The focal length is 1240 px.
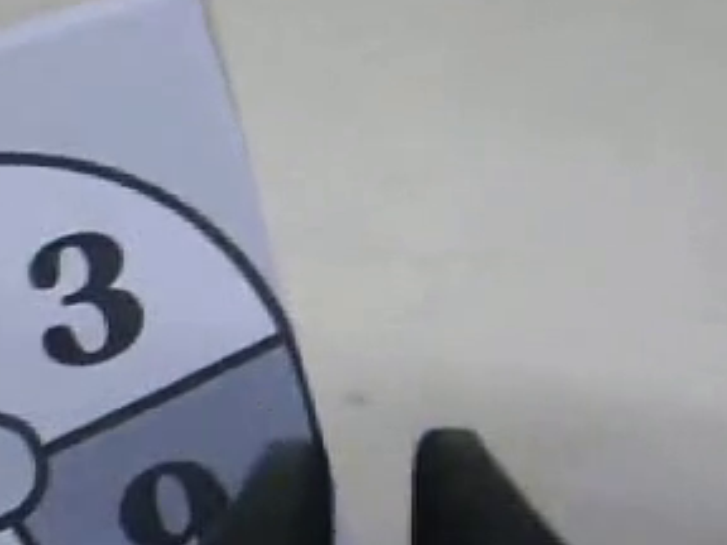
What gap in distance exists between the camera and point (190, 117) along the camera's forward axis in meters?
0.211

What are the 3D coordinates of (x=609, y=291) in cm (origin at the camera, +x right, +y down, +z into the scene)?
(3.9, 0.3, 19.9)

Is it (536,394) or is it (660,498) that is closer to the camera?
(660,498)

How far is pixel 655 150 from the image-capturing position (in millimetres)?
200

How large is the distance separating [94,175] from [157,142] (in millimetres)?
12

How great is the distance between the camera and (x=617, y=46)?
7.96 inches

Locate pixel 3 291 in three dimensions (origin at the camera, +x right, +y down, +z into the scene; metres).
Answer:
(-0.062, 0.003, 0.214)

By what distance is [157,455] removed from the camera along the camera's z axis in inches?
8.17

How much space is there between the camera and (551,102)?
20.3 centimetres

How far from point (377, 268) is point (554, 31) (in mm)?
48

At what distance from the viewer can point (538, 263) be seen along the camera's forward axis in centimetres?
20.1

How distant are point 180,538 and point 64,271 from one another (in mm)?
49

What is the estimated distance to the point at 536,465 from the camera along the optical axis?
0.652 feet

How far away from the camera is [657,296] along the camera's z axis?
0.650 ft

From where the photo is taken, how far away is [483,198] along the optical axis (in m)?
0.203

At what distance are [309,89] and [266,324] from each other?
0.132 feet

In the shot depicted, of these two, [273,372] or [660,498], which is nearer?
[660,498]

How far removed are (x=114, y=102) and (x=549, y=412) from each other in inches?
3.55

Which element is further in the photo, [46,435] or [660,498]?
[46,435]

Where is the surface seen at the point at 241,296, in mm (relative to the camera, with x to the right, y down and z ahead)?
(-21, 4, 208)
